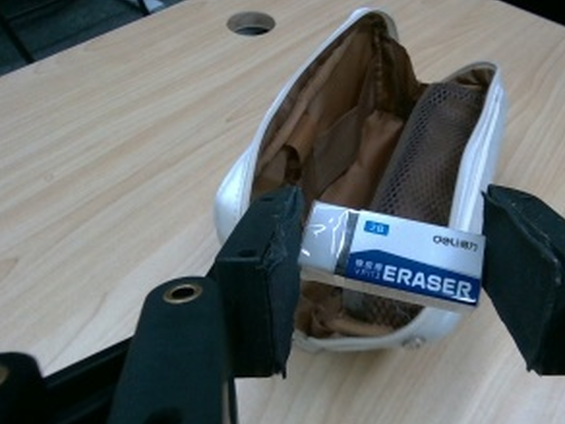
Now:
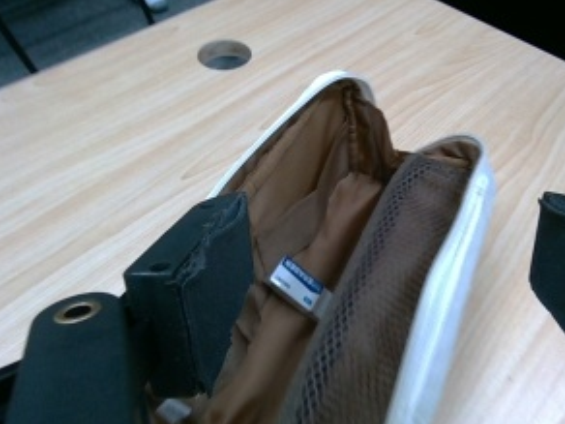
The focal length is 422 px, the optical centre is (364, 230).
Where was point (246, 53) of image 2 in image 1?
[270, 23]
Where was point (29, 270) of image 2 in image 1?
[104, 193]
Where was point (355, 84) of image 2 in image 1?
[383, 20]
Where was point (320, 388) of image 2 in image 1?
hidden
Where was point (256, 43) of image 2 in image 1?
[279, 13]
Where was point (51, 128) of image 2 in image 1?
[105, 84]
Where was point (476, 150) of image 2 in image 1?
[490, 72]
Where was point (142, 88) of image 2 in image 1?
[181, 51]
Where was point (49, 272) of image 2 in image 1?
[120, 194]
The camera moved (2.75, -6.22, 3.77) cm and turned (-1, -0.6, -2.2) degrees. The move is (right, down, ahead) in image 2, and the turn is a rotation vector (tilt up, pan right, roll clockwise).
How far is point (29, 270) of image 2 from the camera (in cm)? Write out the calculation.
In image 1: (104, 193)
Lens distortion: small
With the camera's turn undone = (104, 193) rotated by (1, 0.6, 2.2) degrees = (111, 176)
Parallax in y = 176 - 270 = -94 px
Pixels from centre = 176 - 230 = -54 px
Depth = (focal length * move down - pixels from centre * move ahead) / parallax = (422 * (-6.22) - (-54) * 3.77) / (-94) = (-2624.84 - (-203.58)) / (-94) = -2421.26 / (-94) = 25.8 cm
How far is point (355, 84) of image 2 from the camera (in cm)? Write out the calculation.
In image 1: (383, 20)
Lens distortion: small
With the camera's turn undone = (383, 20) rotated by (1, 0.6, 2.2) degrees = (396, 12)
Parallax in y = 12 - 84 = -72 px
Pixels from centre = 12 - 230 = -218 px
Depth = (focal length * move down - pixels from centre * move ahead) / parallax = (422 * (-6.22) - (-218) * 3.77) / (-72) = (-2624.84 - (-821.86)) / (-72) = -1802.98 / (-72) = 25.0 cm
